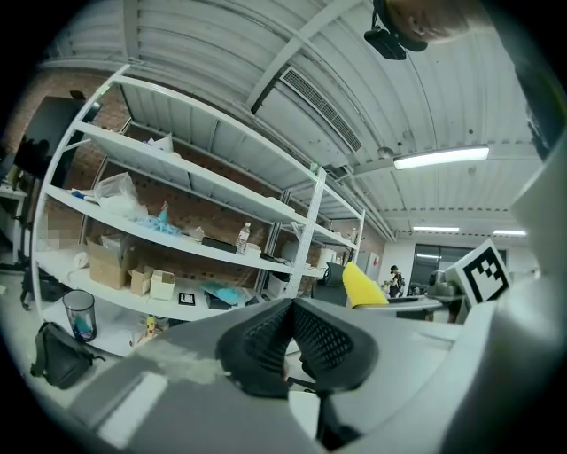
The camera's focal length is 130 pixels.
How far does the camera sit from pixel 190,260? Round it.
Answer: 1.1 m
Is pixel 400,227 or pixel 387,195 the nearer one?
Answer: Pixel 387,195
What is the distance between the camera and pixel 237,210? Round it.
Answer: 1.3 m
